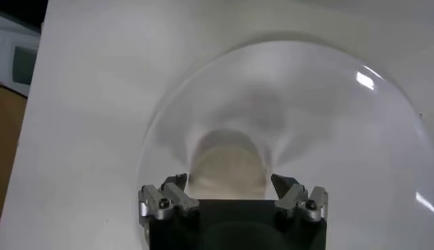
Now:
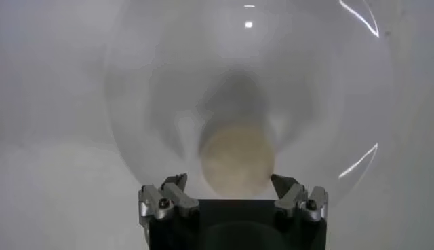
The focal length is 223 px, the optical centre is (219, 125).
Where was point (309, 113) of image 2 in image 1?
[344, 222]
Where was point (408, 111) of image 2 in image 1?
out of view
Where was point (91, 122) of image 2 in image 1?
[116, 199]
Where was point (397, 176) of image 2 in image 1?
out of view
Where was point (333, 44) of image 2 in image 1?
[379, 152]
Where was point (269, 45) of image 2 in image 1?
[309, 145]
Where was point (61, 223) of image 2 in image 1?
out of view
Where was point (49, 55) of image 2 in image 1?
[88, 127]
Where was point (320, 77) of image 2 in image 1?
[360, 185]
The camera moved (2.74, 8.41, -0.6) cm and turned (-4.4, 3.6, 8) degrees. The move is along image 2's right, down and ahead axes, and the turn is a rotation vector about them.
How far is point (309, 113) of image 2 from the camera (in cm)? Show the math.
In image 1: (344, 222)
Lens distortion: small
Corrected for the turn = (344, 222) rotated by (4.4, -3.6, -8) degrees = (334, 183)
Parallax in y = 183 - 113 = 70 px
Pixels from centre = 183 - 125 = 58 px
Depth = (focal length * move down - pixels from centre * move ahead) / parallax = (223 * 8.41 - 58 * (-0.6)) / 70 = (1875.43 - (-34.8)) / 70 = 1910.23 / 70 = 27.3 cm
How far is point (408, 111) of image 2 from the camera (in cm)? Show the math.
In image 1: out of view, so can't triangulate
Estimated depth: about 28.3 cm
